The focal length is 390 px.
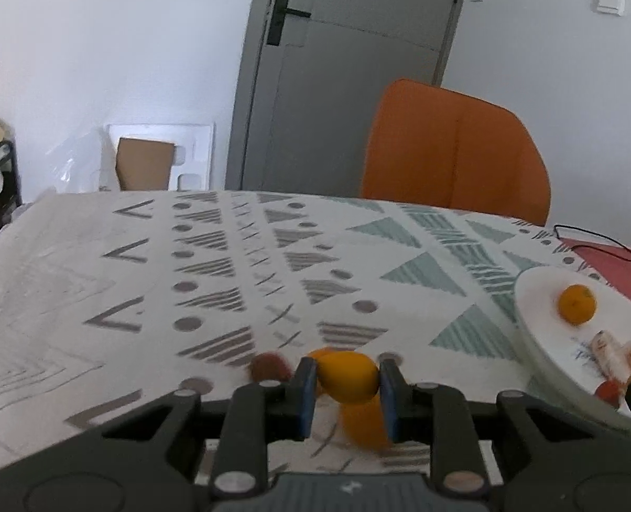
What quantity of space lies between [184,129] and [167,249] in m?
1.312

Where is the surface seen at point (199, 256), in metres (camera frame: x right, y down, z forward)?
(-0.096, 0.000, 0.312)

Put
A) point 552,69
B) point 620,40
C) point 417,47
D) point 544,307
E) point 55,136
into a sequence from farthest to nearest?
1. point 417,47
2. point 55,136
3. point 552,69
4. point 620,40
5. point 544,307

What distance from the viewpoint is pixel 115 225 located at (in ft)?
1.103

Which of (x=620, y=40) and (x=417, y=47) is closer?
(x=620, y=40)

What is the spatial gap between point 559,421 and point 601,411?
18.2 centimetres

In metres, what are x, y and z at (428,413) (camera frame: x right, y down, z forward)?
(0.029, 0.041, 0.093)

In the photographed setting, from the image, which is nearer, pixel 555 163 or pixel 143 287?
pixel 143 287

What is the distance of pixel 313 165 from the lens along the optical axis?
1.669 m

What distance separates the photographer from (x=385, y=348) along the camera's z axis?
25.2 centimetres

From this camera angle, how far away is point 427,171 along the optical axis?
2.379ft

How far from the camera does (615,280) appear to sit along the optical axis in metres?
0.448

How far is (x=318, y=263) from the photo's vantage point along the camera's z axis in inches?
12.93

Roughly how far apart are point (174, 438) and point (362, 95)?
1.666 metres

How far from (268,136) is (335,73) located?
0.384 meters

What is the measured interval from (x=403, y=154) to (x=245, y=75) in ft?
3.292

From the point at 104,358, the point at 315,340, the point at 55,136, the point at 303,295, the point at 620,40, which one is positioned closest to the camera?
the point at 104,358

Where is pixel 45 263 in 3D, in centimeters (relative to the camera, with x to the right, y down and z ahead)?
(-22.7, 0.3, 26.9)

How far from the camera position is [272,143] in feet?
5.185

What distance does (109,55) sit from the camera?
1.226 m

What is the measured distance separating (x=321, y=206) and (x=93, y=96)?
4.514 ft

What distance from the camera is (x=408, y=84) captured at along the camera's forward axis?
27.24 inches

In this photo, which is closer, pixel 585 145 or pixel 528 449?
pixel 528 449
